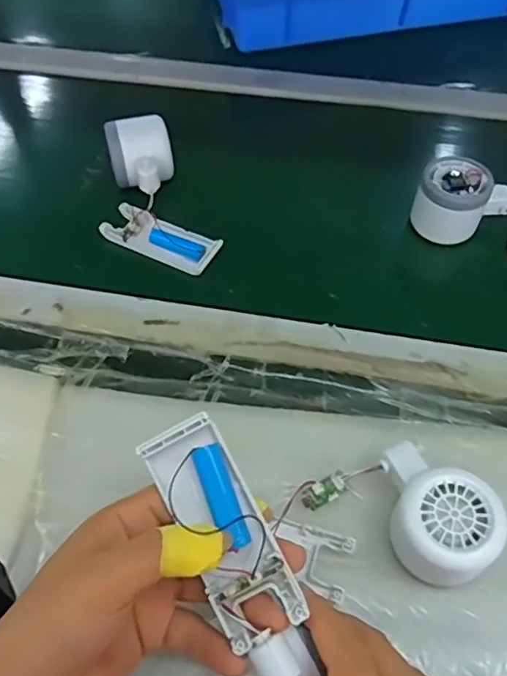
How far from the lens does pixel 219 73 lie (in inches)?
26.17

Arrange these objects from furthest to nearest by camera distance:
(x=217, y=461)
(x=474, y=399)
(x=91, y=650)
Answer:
(x=474, y=399), (x=217, y=461), (x=91, y=650)

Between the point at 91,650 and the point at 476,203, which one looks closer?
the point at 91,650

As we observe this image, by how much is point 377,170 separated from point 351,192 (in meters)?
0.04

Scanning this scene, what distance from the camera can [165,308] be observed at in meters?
0.46

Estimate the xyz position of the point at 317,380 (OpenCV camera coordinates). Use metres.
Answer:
(0.047, 0.031, 0.415)

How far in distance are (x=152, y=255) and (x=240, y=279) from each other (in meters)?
0.08

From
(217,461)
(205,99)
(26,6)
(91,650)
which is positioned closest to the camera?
(91,650)

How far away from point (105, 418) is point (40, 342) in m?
0.09

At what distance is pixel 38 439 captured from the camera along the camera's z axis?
386 mm

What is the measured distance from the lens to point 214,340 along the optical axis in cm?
43.8

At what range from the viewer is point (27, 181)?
1.09m

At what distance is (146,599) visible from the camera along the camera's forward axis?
0.27 m

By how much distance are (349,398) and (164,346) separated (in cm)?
14.6

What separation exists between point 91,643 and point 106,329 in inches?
10.22

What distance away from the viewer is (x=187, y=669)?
320 millimetres

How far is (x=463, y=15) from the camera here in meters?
0.71

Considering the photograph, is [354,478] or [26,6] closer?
[354,478]

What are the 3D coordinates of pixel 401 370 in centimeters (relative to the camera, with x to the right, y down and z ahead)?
(11.1, 2.5, 42.4)

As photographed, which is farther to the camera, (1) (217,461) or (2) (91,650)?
(1) (217,461)

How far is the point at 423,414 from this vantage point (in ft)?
1.31

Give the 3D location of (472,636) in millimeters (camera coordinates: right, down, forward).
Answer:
(124, 170, 320)

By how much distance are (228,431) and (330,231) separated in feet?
0.78
